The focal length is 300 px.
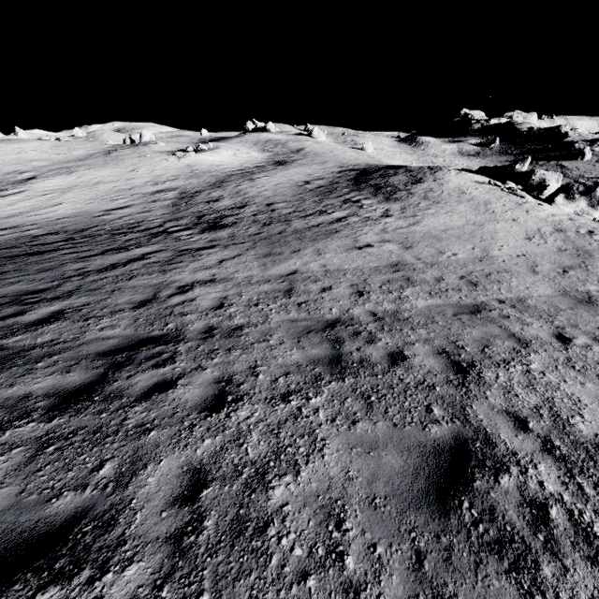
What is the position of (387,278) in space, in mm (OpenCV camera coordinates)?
(3050, -726, 10328)

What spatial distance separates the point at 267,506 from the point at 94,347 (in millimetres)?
5047

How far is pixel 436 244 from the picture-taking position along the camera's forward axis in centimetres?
1390

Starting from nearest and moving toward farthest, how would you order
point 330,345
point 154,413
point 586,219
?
point 154,413 < point 330,345 < point 586,219

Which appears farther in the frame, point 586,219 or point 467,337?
point 586,219

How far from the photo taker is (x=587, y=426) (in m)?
4.03

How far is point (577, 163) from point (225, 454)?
98.3 meters

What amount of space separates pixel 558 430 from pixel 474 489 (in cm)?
181

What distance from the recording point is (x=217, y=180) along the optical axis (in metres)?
31.9

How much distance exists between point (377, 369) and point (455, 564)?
9.82 ft

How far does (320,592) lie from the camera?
223 cm

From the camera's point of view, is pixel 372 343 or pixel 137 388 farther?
pixel 372 343

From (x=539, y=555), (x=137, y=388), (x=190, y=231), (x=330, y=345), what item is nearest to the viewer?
(x=539, y=555)

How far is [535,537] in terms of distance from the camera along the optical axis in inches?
104

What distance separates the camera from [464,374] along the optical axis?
5082 mm

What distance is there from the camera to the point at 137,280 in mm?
10125

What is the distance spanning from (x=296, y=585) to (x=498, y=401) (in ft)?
12.1

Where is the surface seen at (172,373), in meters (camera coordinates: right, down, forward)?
(-2.15, 1.26, 5.07)

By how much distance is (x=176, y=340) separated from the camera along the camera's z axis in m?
6.38

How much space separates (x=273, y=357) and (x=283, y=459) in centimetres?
240

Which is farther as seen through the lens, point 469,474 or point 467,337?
point 467,337

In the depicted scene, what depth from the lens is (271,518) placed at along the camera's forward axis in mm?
2750

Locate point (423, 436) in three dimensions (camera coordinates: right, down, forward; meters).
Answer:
(1.55, 1.72, 3.75)
